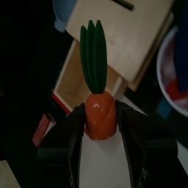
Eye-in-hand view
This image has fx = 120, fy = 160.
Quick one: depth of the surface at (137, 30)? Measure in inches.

I'd say 6.7 in.

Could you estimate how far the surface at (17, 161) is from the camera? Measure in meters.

The surface at (17, 161) sits about 0.396 m away.

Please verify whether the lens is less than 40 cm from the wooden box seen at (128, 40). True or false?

true

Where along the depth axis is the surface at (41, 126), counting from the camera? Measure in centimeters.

The camera is 32.1 cm from the surface at (41, 126).

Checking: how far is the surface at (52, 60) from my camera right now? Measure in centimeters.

36.2 cm from the camera.

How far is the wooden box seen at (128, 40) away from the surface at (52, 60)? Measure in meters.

About 0.263 m apart.

